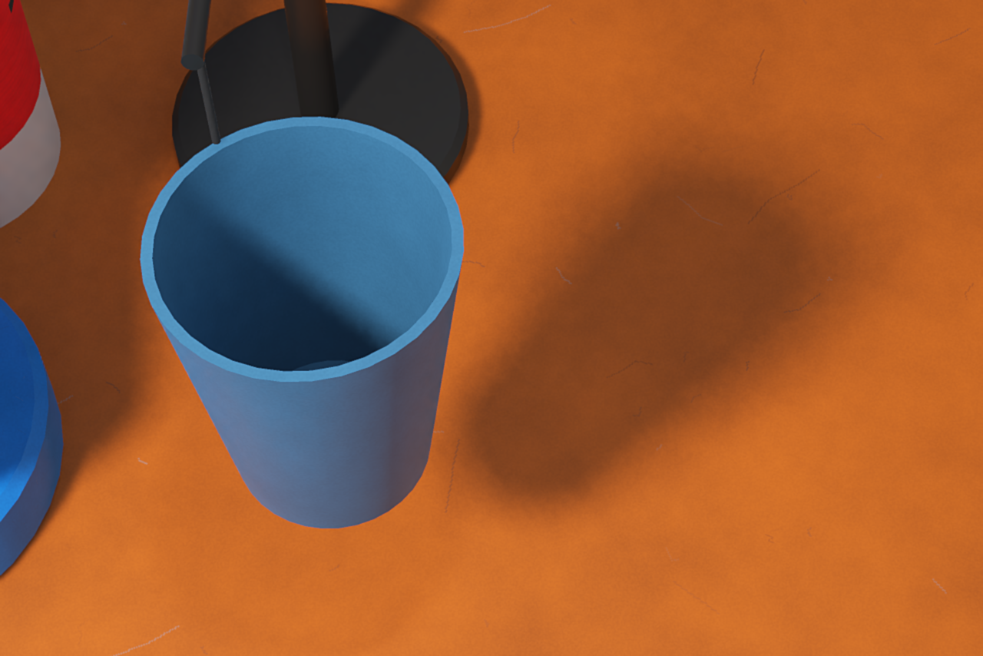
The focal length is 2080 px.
- Determine whether the point at (x=309, y=334) is located at a distance greater than 270 millimetres from the camera.
- Yes
- how about the cup at (x=310, y=294), is it farther than 300 millimetres from the camera
- Yes
- Less than 380 millimetres from the camera: is that where the point at (x=353, y=85) is?
- No
- Which one is farther, camera-wise: the point at (x=319, y=614) or the point at (x=495, y=98)?
- the point at (x=495, y=98)
- More than 400 millimetres between the camera and the point at (x=263, y=111)?
- Yes
- How far does the point at (x=312, y=61) lie from the point of view of this shot? In mm, please.
- Roughly 783 millimetres.
- How far off is the point at (x=318, y=192) from whoever took this picture? In mm, please.
- Depth: 566 millimetres.
